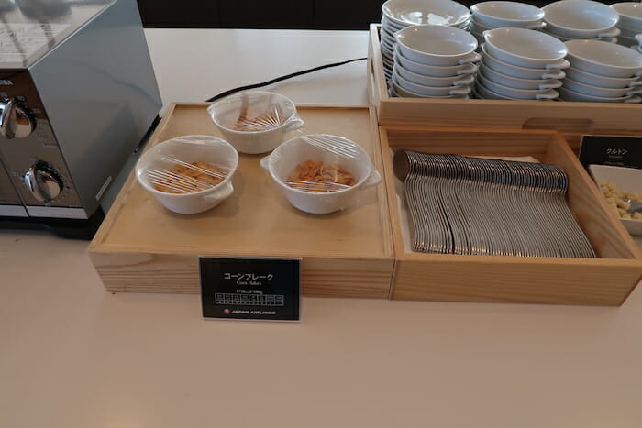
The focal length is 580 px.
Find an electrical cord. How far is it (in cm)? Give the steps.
Location: (282, 78)
Edges: (208, 100), (366, 58)
Size in the image = √((366 - 208)² + (100 - 58)²) = 163 px
Physical size ≈ 28.8 cm
Depth = focal length × physical size / size in the image = 580 × 28.8 / 163 = 102.5 cm
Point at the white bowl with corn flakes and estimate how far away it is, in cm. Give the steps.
Location: (189, 172)
Edges: (136, 176), (236, 169)
Size in the image = √((236 - 136)² + (176 - 169)²) = 100 px
Physical size ≈ 12.2 cm
Depth = focal length × physical size / size in the image = 580 × 12.2 / 100 = 70.8 cm
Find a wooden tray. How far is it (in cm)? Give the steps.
Location: (251, 222)
Edges: (97, 233), (386, 214)
Size in the image = √((386 - 97)² + (233 - 214)²) = 290 px
Physical size ≈ 33.2 cm
Depth = focal length × physical size / size in the image = 580 × 33.2 / 290 = 66.4 cm
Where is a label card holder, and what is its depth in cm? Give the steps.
Location: (250, 288)
Edges: (201, 285), (300, 291)
Size in the image = √((300 - 201)² + (291 - 285)²) = 99 px
Physical size ≈ 11.0 cm
Depth = focal length × physical size / size in the image = 580 × 11.0 / 99 = 64.4 cm
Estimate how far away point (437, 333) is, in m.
0.648
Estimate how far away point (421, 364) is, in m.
0.620
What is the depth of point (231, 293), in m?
0.644
